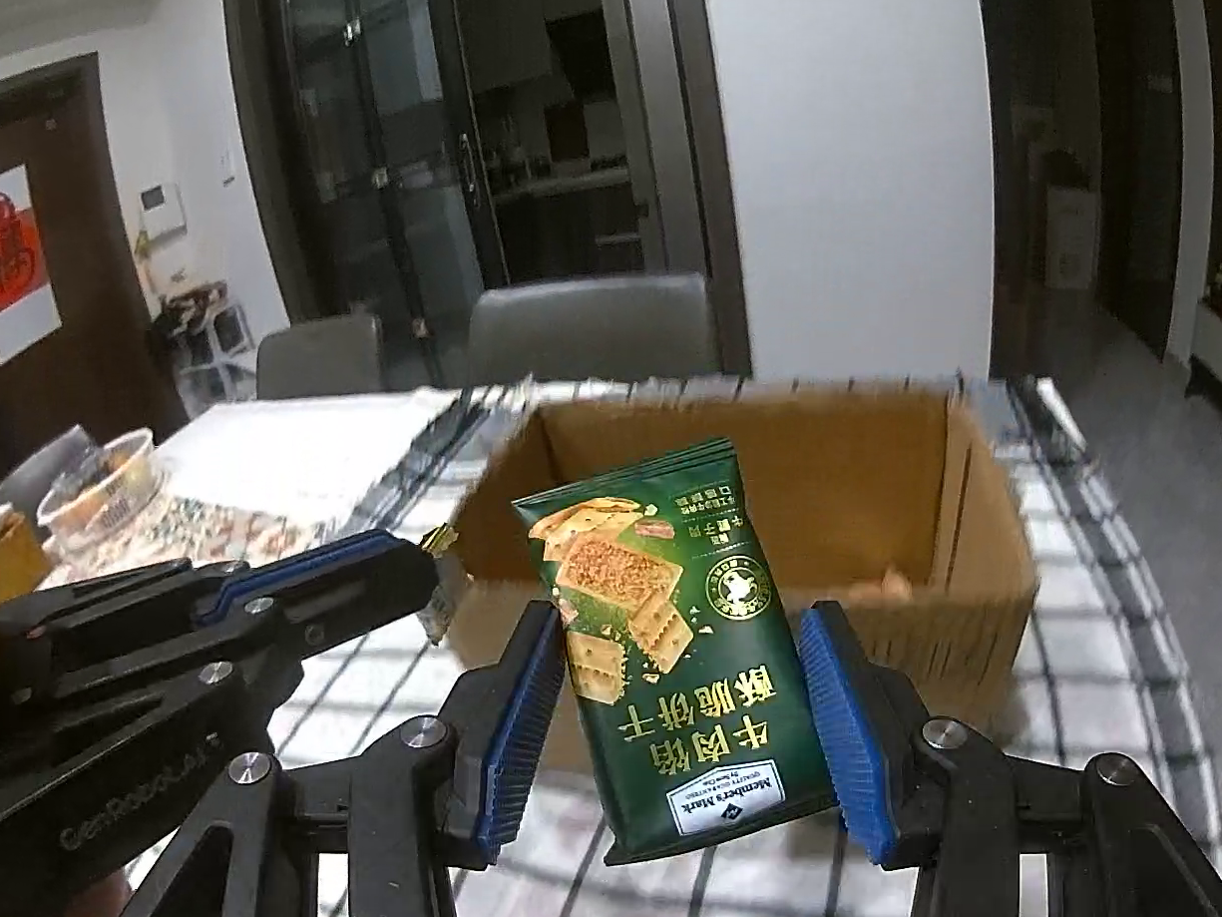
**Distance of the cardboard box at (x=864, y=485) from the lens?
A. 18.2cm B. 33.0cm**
B.

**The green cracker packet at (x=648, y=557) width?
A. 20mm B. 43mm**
B.

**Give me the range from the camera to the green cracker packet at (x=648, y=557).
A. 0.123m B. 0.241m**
A.

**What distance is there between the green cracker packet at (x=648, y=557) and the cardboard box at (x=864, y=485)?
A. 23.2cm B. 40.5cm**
A.

